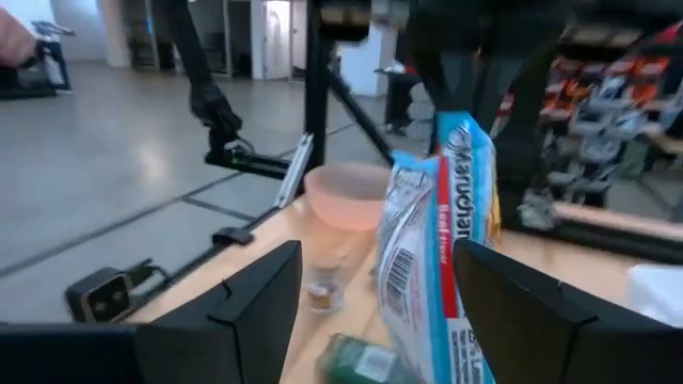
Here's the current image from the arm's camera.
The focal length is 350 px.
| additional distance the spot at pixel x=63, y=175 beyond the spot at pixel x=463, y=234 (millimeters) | 2628 |
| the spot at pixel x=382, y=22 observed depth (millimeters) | 197 |
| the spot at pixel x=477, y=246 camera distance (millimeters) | 98 |
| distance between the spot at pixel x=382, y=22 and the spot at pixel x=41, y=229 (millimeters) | 2590 |
